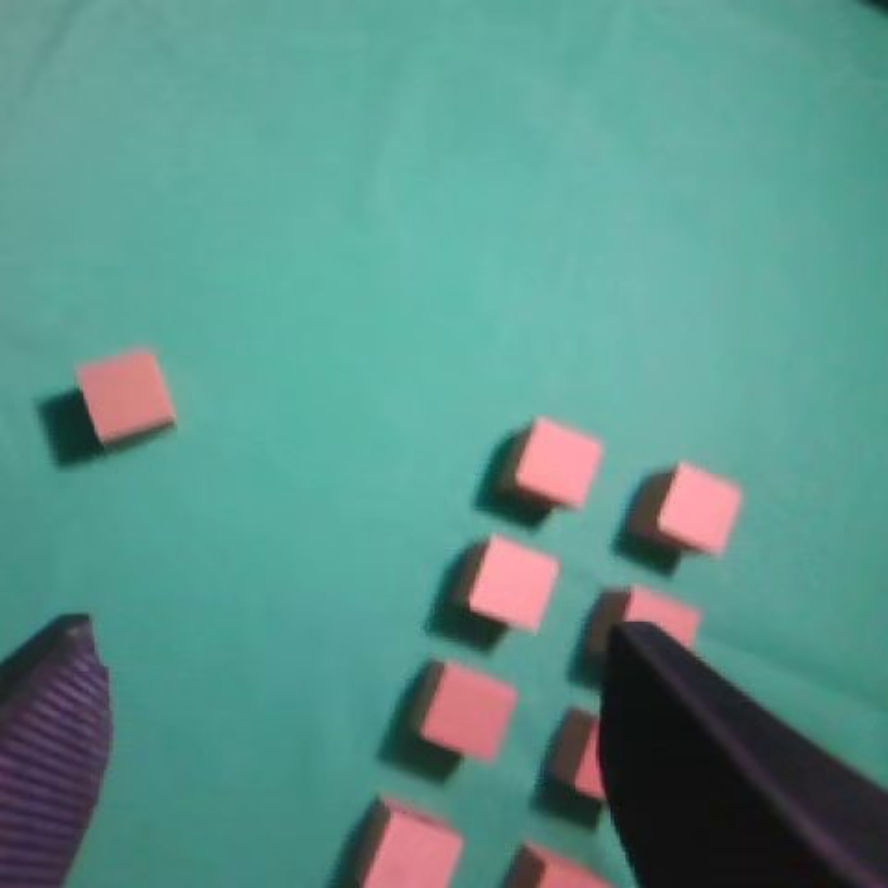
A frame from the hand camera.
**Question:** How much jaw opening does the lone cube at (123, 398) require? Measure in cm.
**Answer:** Approx. 3.1 centimetres

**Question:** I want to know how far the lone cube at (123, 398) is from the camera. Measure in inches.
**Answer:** Approx. 13.6 inches

